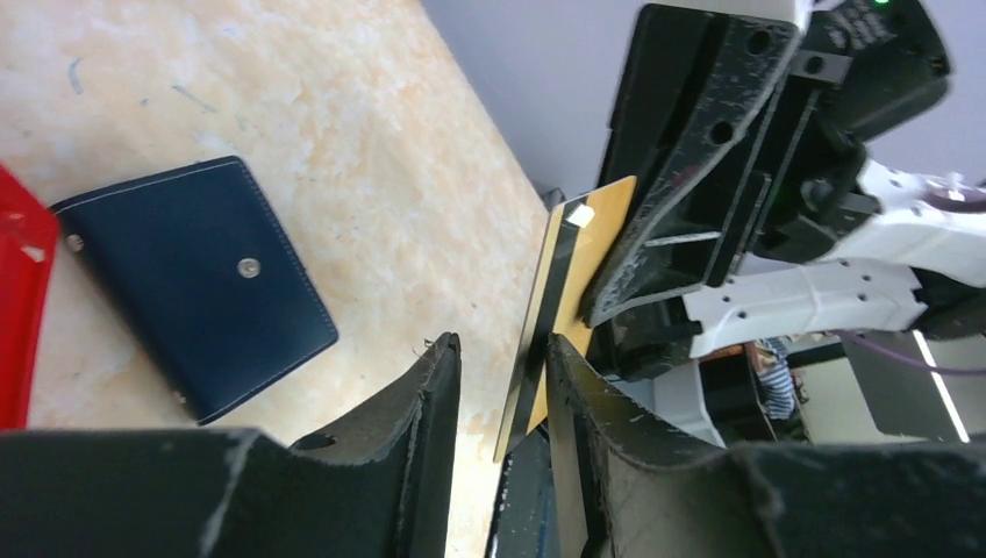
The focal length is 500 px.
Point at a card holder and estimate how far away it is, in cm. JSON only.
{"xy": [176, 237], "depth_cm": 21.4}
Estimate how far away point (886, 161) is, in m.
0.60
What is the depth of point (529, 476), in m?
0.43
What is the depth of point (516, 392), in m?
0.15
